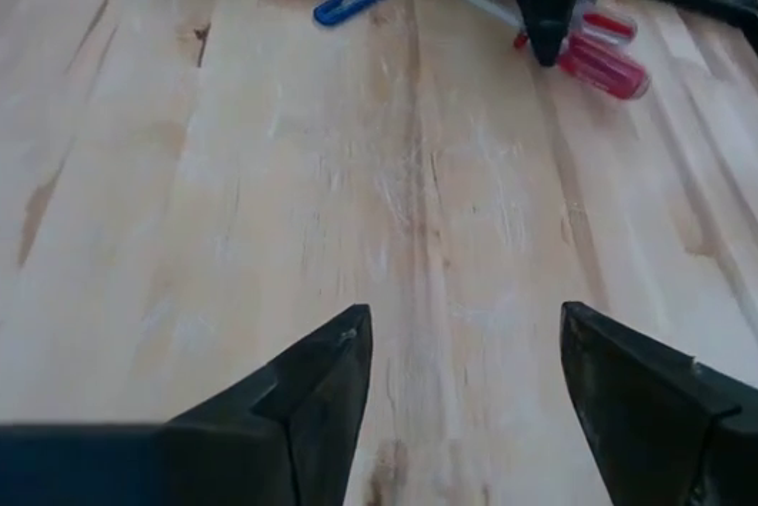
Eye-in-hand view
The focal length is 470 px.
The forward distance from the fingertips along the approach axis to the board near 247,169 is 134 mm.
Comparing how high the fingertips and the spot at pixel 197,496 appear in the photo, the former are higher.
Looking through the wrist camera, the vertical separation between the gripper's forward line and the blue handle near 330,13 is 91 mm up.
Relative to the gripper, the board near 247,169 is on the left.
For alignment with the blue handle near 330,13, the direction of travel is left.
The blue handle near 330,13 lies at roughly 305 mm from the camera.
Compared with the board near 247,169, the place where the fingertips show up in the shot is lower.
